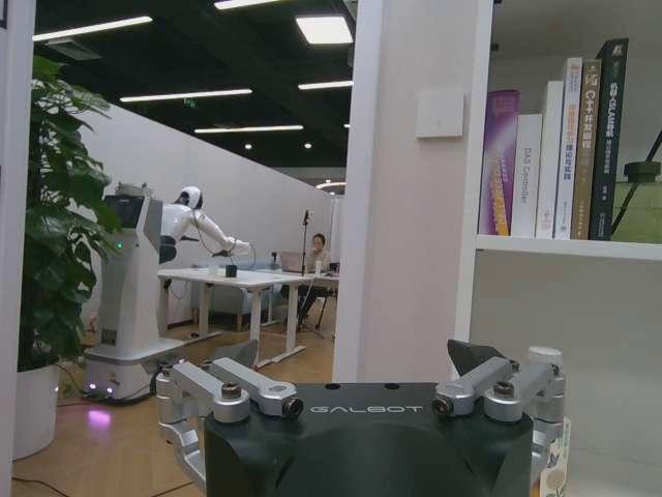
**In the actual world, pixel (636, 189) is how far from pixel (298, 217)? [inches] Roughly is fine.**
It comes to 251 inches.

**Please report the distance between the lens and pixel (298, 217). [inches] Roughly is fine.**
Roughly 269 inches from the viewpoint.

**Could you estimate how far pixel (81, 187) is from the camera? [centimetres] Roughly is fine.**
The camera is 182 centimetres from pixel (81, 187).

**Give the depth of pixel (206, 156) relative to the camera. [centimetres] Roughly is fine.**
493 centimetres or so.

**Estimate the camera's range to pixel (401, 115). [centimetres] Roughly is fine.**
Pixel (401, 115) sits about 80 centimetres away.

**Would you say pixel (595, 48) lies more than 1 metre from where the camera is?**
no

